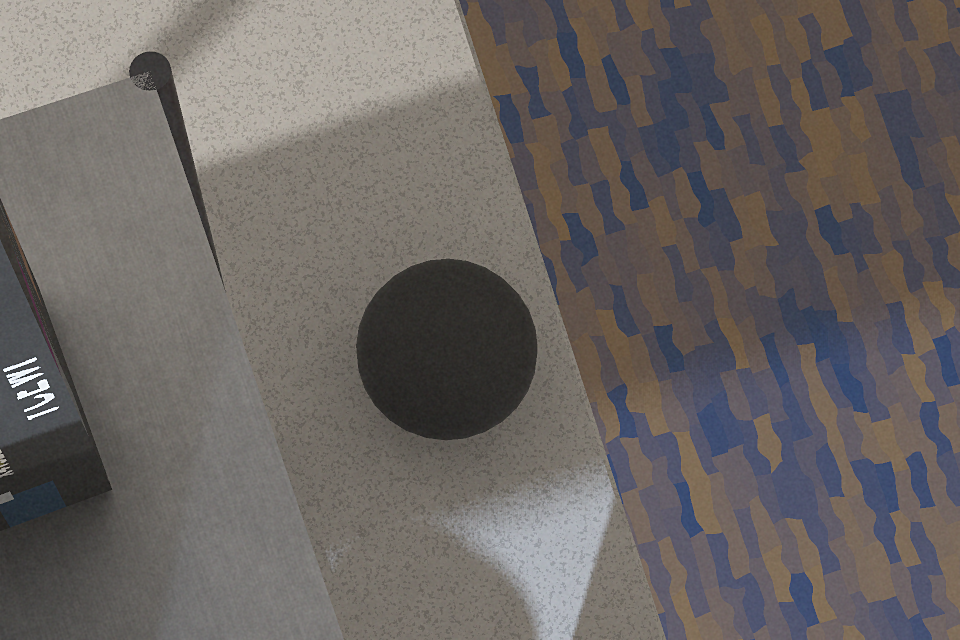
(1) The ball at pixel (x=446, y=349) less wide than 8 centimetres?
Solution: yep
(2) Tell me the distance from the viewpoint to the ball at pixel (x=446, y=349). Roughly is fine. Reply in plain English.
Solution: Somewhere near 118 centimetres.
